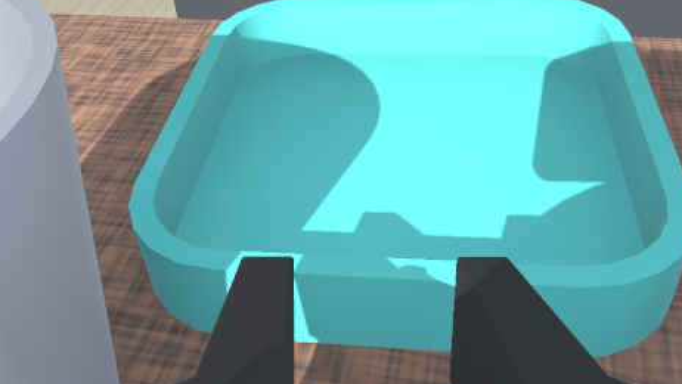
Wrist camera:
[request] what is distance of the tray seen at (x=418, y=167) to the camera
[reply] Approximately 0.179 m.
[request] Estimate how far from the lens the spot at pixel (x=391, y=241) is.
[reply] Approximately 0.160 m.
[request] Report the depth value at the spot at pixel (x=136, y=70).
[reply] Approximately 0.230 m.
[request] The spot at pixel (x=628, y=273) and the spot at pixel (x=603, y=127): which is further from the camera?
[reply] The spot at pixel (x=603, y=127).
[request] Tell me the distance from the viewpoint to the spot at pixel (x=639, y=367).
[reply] Approximately 0.135 m.
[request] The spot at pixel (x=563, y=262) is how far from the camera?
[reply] Approximately 0.152 m.
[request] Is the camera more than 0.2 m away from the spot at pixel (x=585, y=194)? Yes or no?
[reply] No.
